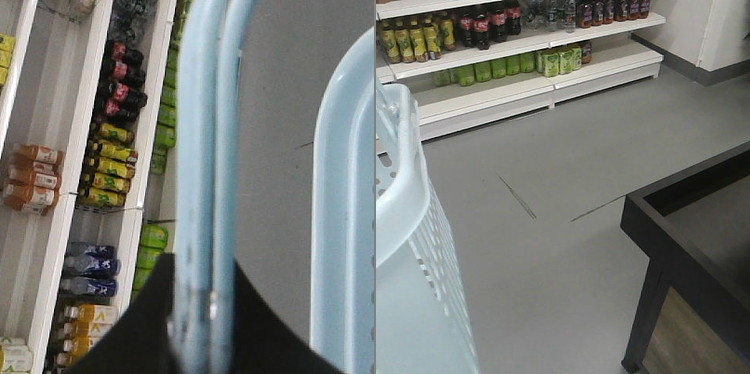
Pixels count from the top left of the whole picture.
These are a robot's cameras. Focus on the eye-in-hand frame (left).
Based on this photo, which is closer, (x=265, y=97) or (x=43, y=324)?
(x=43, y=324)

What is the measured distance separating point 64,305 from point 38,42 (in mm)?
1184

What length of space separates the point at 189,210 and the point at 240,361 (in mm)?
36

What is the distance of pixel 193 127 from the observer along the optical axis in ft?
0.319

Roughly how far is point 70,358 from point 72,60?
1.320m

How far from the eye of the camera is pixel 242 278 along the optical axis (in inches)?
3.95

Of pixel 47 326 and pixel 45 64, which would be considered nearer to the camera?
pixel 47 326

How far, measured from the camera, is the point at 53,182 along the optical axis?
1898mm

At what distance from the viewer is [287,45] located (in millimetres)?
2018

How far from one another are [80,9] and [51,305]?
1.319m

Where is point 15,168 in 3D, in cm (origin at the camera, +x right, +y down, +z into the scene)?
(-68.7, -7.3, 186.4)

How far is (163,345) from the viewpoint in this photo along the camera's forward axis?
77mm

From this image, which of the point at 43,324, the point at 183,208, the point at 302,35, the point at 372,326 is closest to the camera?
the point at 183,208

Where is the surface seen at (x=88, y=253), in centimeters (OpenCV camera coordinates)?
(-40.8, 27.7, 194.1)

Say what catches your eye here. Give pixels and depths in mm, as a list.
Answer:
- handle [201,150]: 95 mm

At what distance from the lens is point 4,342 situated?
1730 millimetres

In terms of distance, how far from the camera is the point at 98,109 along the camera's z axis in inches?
82.34

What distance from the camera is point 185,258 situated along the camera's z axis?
0.330 ft
